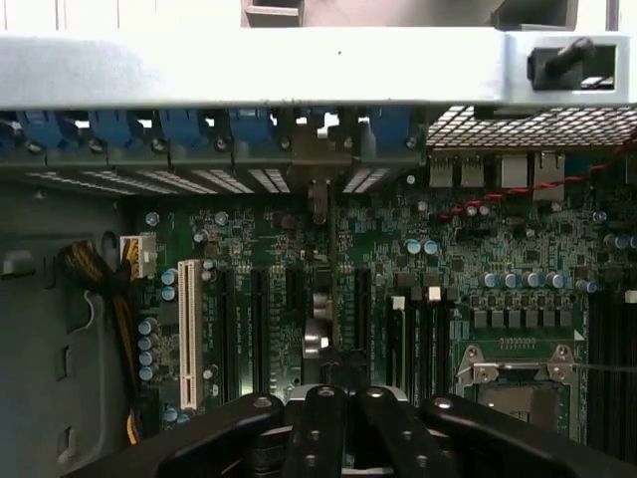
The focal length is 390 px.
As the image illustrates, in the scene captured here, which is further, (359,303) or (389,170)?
(359,303)

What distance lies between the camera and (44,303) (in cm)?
16.6

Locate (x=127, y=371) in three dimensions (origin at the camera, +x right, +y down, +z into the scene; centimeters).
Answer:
(-11.1, 7.5, 22.7)

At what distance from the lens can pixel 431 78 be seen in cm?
8.5

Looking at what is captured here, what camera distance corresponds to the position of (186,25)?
24.7 centimetres

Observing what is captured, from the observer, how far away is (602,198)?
23.6 centimetres

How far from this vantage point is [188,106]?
86 mm

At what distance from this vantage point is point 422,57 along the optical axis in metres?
0.085

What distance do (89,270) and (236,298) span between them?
3.41 inches

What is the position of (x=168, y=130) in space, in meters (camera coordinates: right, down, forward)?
(-0.044, -0.033, 0.115)

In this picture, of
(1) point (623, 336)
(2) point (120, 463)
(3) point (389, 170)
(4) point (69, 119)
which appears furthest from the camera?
(1) point (623, 336)

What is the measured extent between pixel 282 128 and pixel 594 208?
212 millimetres

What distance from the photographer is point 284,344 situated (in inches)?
9.29

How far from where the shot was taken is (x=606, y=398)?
238mm

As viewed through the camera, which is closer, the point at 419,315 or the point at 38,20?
the point at 419,315

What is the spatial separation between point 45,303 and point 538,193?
244mm

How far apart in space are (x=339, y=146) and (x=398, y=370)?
15.7 centimetres

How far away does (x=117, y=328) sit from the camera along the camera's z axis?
21.9 cm

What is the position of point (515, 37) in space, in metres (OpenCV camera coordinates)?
(0.044, -0.046, 0.086)

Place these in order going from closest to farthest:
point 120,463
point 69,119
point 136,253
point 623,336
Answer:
point 120,463
point 69,119
point 136,253
point 623,336

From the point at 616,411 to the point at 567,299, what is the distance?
75 mm

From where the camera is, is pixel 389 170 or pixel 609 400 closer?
pixel 389 170

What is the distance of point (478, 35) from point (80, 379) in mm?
216
